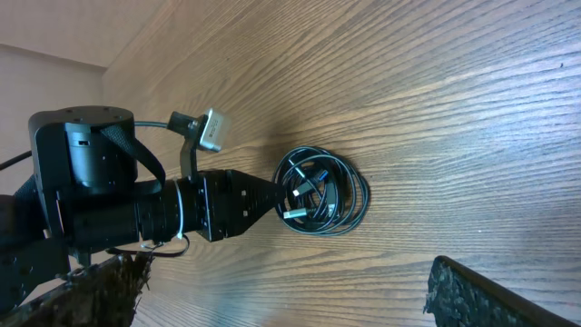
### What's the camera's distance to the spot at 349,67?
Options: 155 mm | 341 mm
341 mm

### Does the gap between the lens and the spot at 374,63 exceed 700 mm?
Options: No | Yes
No

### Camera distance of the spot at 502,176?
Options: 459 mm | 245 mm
245 mm

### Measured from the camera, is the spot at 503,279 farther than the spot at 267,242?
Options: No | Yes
No

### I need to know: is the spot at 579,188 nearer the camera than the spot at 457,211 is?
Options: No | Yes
Yes

